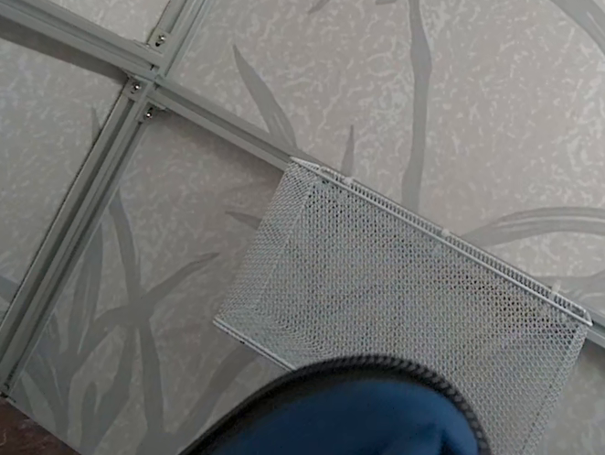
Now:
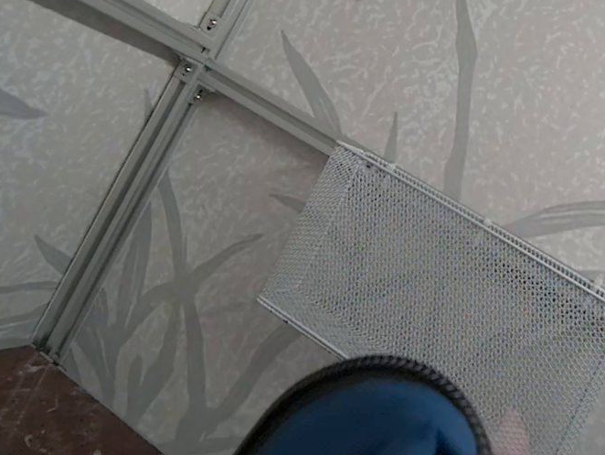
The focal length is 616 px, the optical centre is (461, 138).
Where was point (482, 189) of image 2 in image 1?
[440, 199]
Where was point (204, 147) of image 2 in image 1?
[156, 166]
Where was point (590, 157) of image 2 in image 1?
[546, 164]
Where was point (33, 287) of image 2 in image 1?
out of view
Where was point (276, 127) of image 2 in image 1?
[230, 143]
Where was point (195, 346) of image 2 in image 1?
[151, 370]
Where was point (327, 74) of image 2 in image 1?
[281, 88]
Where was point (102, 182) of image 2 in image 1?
[49, 206]
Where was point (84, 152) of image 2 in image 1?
[28, 176]
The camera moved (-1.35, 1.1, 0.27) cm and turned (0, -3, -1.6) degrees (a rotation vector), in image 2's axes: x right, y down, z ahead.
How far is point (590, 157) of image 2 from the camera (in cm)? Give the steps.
Match in image 1: (546, 164)
Lens distortion: small
Without the rotation = (546, 164) rotated by (0, 3, 1.6) degrees = (578, 167)
Parallax in x = 578 - 590 = -12 px
Pixels from centre = 578 - 461 = 117 px
Depth = (focal length * move right - pixels from centre * move ahead) / parallax = (616 * (-1.35) - 117 * 0.27) / (-12) = (-831.6 - 31.59) / (-12) = -863.19 / (-12) = 71.9 cm
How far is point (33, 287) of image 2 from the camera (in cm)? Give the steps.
Match in image 1: out of view, so can't triangulate
Estimated depth ~ 73.8 cm
